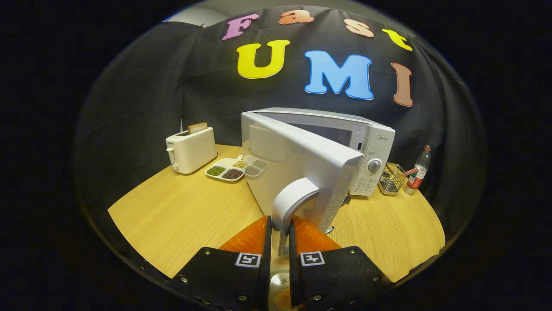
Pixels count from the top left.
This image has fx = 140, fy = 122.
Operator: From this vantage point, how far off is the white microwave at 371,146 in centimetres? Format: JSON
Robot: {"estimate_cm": 27.5}
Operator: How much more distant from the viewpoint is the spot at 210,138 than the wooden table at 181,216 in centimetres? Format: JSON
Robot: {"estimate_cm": 27.1}
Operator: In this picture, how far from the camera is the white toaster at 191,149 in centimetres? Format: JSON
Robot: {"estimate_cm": 43.8}
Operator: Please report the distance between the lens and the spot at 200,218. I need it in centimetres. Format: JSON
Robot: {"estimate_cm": 27.6}
